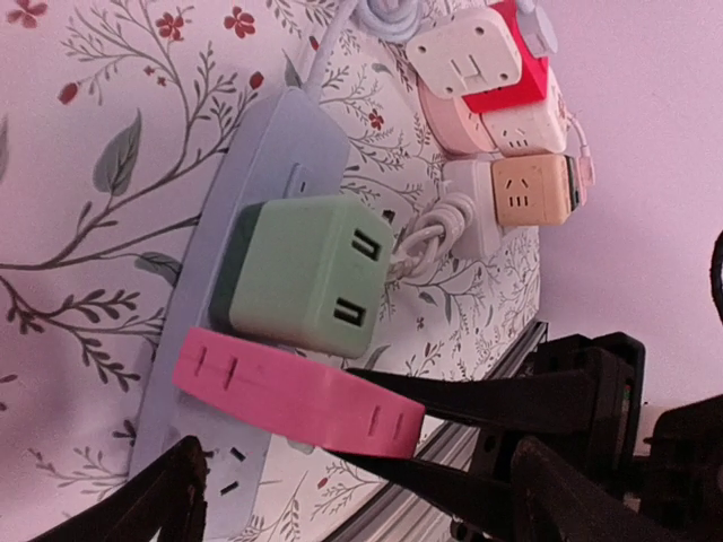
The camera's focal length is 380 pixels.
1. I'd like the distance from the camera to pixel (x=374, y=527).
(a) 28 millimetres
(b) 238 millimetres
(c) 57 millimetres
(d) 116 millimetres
(b)
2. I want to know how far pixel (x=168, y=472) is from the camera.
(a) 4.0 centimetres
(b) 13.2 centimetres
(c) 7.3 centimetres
(c)
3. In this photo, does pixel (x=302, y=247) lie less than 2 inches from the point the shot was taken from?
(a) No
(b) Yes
(a)
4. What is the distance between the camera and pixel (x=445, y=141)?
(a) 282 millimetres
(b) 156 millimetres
(a)
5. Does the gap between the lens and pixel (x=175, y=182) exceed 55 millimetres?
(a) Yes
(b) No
(a)
